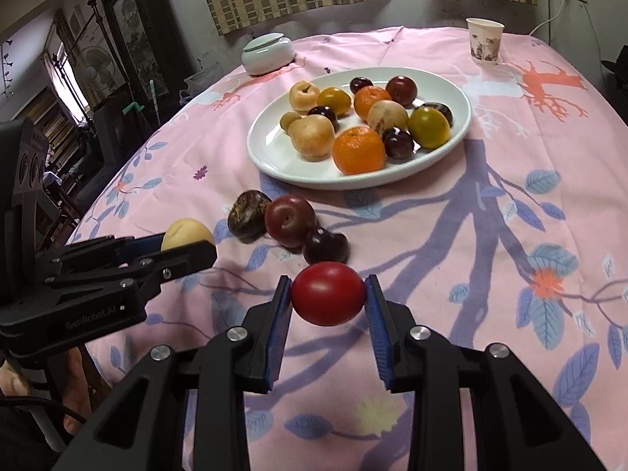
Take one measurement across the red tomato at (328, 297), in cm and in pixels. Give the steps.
Physical span ≈ 2.9 cm
Edges: (328, 261), (328, 326)
Span in pixels = 326 − 261 = 65 px
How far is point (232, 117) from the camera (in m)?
0.43
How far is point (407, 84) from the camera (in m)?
0.28
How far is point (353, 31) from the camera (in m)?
1.04
